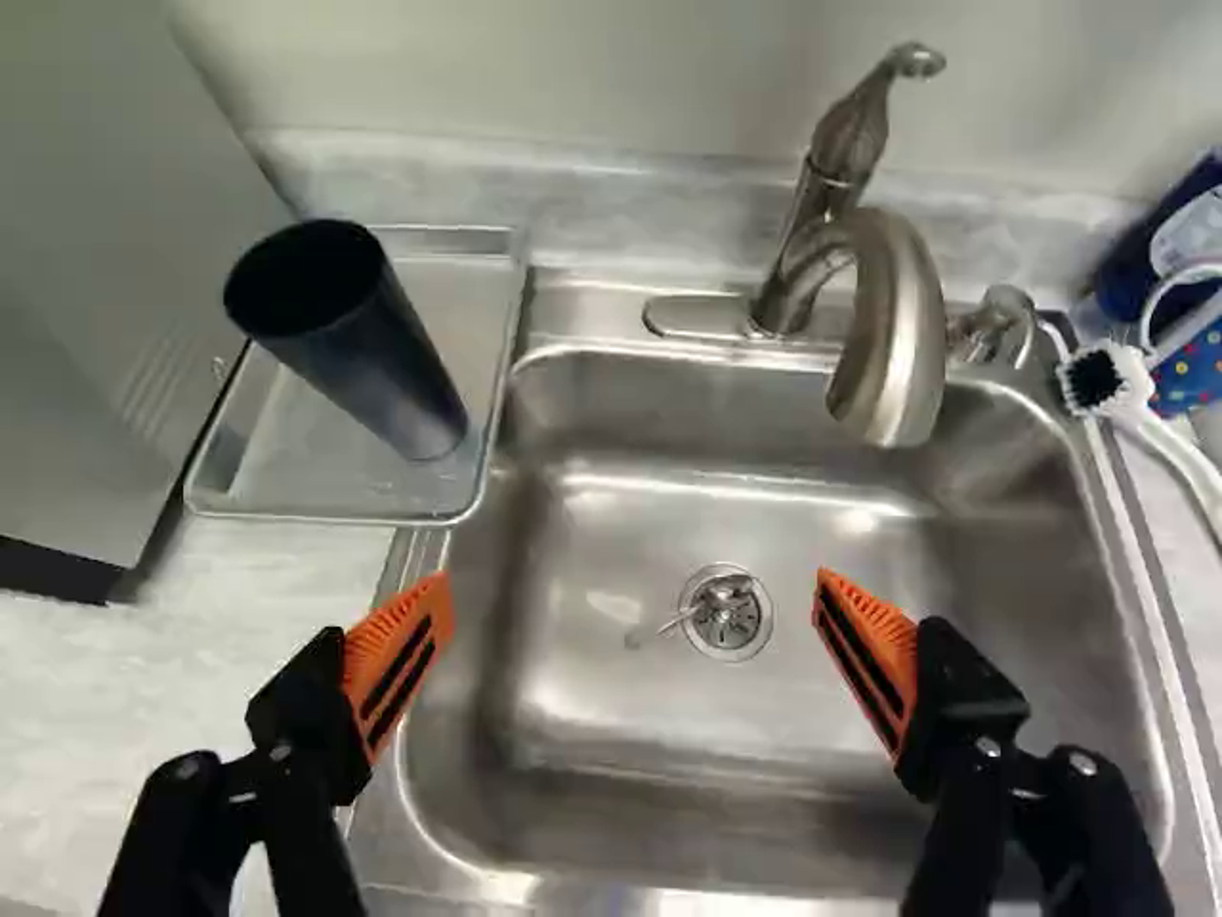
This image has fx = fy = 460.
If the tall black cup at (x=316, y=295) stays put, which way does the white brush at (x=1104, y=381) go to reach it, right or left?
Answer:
Left.
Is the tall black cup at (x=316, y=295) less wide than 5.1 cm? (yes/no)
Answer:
No.
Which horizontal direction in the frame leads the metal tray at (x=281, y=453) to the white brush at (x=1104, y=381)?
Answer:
Right.
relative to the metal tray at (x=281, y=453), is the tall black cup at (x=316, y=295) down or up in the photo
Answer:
Up.
